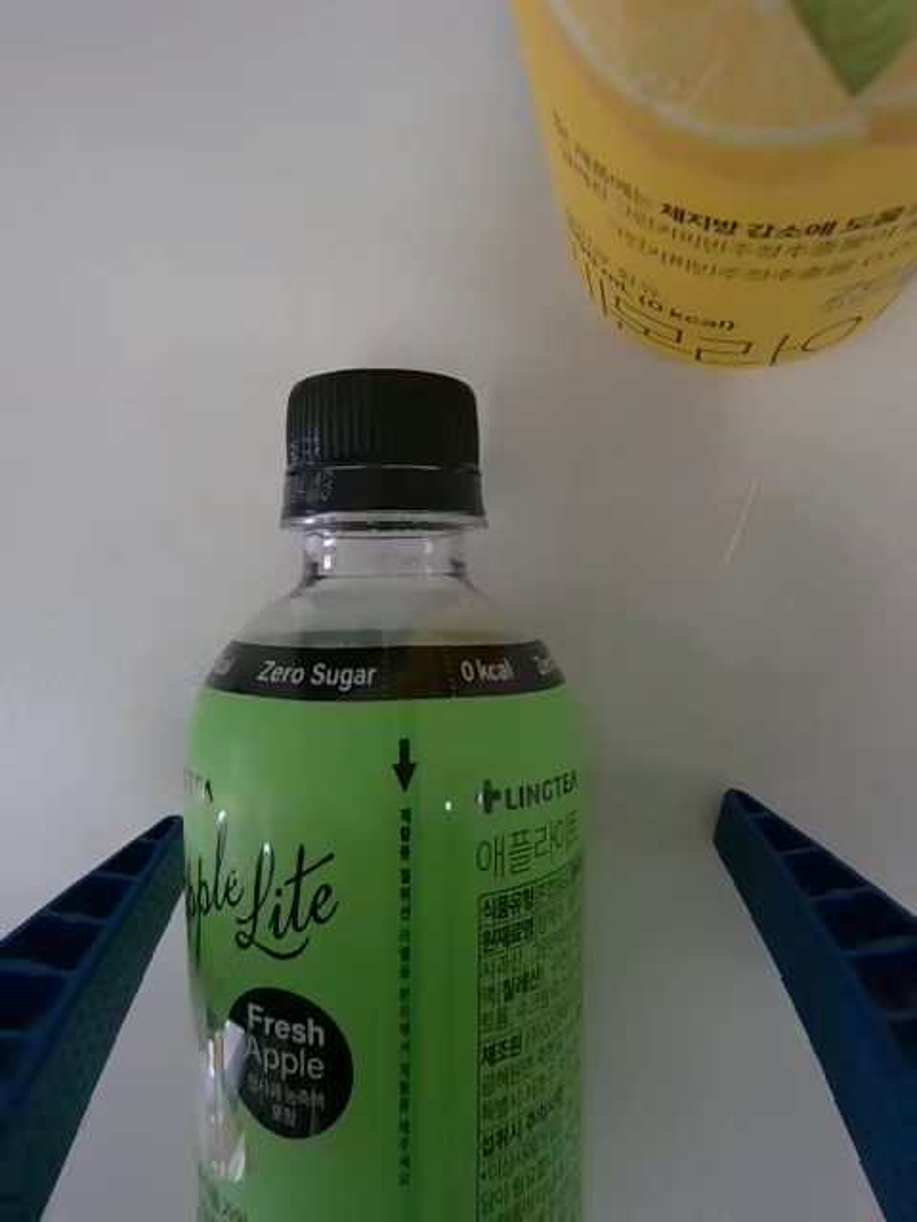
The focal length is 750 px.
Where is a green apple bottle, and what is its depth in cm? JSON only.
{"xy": [383, 898], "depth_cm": 9.2}
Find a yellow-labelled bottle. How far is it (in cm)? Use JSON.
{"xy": [734, 182], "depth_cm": 6.9}
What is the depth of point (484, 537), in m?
0.149
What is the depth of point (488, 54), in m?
0.143
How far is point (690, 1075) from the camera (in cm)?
14.5
